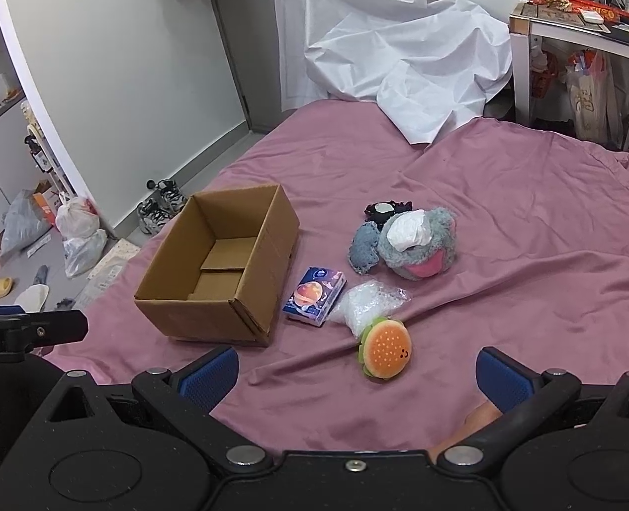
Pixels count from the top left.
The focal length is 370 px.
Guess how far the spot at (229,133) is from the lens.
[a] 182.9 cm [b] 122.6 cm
[a]
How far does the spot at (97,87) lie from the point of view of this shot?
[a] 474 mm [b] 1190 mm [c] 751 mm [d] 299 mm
[b]
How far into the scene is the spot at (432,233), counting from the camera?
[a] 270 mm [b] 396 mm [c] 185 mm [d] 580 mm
[b]
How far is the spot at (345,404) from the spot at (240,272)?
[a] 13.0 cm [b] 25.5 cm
[b]
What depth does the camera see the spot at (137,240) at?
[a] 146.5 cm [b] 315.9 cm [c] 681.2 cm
[a]
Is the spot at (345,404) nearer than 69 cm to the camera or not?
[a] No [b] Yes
[b]
